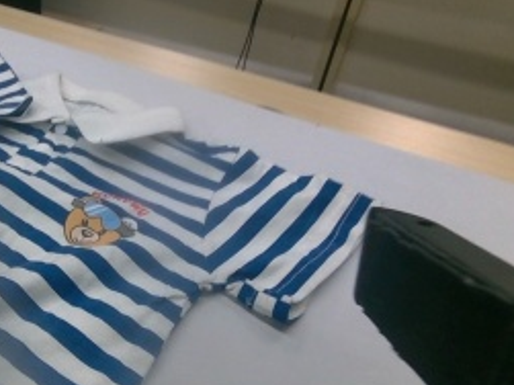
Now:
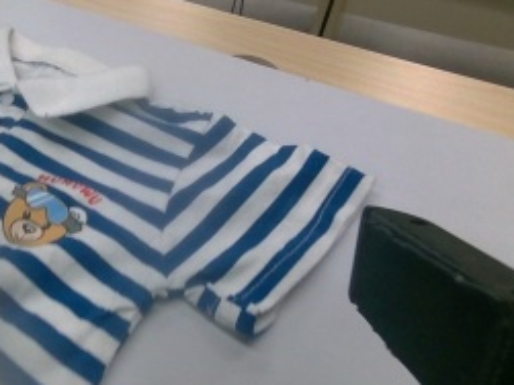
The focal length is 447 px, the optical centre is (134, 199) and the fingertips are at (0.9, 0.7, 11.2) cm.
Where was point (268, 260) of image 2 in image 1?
[295, 264]
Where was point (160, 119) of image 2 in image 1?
[195, 150]
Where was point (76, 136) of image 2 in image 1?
[122, 162]
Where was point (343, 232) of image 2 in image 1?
[357, 244]
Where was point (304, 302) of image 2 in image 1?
[330, 295]
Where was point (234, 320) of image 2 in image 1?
[271, 309]
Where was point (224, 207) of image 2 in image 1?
[254, 222]
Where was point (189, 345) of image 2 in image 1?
[232, 329]
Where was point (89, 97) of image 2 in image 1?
[134, 129]
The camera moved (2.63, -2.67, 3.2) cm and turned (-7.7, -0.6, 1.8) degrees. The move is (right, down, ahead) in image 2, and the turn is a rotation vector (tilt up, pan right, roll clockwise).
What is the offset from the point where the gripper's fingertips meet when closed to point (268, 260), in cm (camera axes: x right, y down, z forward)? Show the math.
In image 1: (295, 264)
Lens distortion: small
With the camera's turn undone = (295, 264) rotated by (7.7, 0.6, -1.8) degrees = (300, 199)
Parallax in y = 199 − 260 = -61 px
Pixels from centre = 199 − 199 = 0 px
Depth = (focal length × move down − pixels from centre × move ahead) / parallax = (447 × (-2.67) − 0 × 3.2) / (-61) = (-1193.49 − 0) / (-61) = -1193.49 / (-61) = 19.6 cm
Right of the camera = (x − centre x) × depth / focal length = (268 − 134) × 19.6 / 447 = 5.9 cm
Down from the camera = (y − centre y) × depth / focal length = (260 − 199) × 19.6 / 447 = 2.7 cm
Offset = (right, down, depth) − fingertips = (5.9, 2.7, 19.6) − (0.9, 0.7, 11.2) = (5.0, 2.0, 8.4) cm
Is that point where the fingertips would close? no
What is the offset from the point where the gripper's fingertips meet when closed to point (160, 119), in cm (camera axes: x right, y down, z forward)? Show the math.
In image 1: (195, 150)
Lens distortion: small
With the camera's turn undone = (195, 150) rotated by (7.7, 0.6, -1.8) degrees = (199, 86)
Parallax in x = 199 − 160 = 39 px
Pixels from centre = 199 − 134 = 65 px
Depth = (focal length × move right − pixels from centre × move ahead) / parallax = (447 × 2.63 − 65 × 3.2) / 39 = (1175.61 − 208) / 39 = 967.61 / 39 = 24.8 cm
Right of the camera = (x − centre x) × depth / focal length = (160 − 134) × 24.8 / 447 = 1.4 cm
Down from the camera = (y − centre y) × depth / focal length = (119 − 199) × 24.8 / 447 = -4.4 cm
Offset = (right, down, depth) − fingertips = (1.4, -4.4, 24.8) − (0.9, 0.7, 11.2) = (0.5, -5.1, 13.6) cm
Is that point where the fingertips would close? no
